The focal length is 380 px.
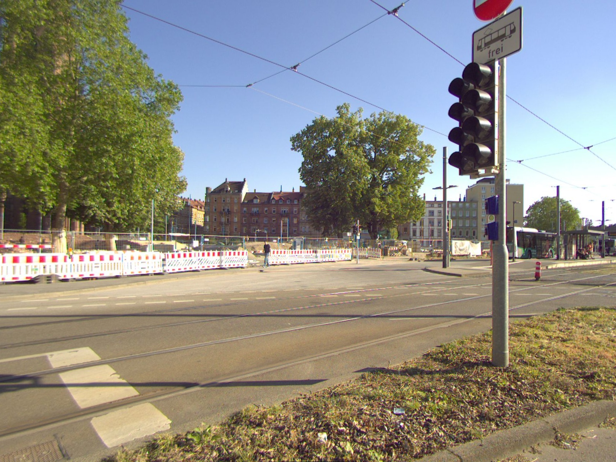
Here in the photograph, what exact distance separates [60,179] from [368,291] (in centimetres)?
2825

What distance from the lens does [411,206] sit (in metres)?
53.8

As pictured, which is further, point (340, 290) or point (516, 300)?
point (340, 290)

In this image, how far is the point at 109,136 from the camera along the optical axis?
88.5ft

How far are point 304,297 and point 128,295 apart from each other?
4.90 m

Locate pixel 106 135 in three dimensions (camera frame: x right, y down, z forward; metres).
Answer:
(-15.71, -7.16, 29.83)

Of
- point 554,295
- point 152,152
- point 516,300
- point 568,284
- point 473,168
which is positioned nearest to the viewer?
point 473,168

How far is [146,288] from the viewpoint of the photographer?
39.2 feet

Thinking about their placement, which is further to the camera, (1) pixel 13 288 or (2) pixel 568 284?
(2) pixel 568 284

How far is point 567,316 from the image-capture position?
682 centimetres

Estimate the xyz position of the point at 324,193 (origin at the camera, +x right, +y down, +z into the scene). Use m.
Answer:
(2.45, -5.26, 54.62)

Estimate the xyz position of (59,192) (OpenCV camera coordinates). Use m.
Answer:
(-19.04, -2.80, 29.35)

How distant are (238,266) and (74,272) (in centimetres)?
934

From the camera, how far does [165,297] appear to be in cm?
1009

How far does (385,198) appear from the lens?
164 feet

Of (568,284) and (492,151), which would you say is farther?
(568,284)

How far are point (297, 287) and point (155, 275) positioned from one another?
7867 mm

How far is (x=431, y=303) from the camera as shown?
916cm

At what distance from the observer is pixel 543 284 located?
1345cm

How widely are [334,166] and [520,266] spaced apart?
30774 mm

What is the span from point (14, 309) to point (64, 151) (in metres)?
20.7

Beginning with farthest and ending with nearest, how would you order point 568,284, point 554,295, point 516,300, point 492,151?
point 568,284
point 554,295
point 516,300
point 492,151

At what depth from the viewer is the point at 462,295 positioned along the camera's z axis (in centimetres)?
1090
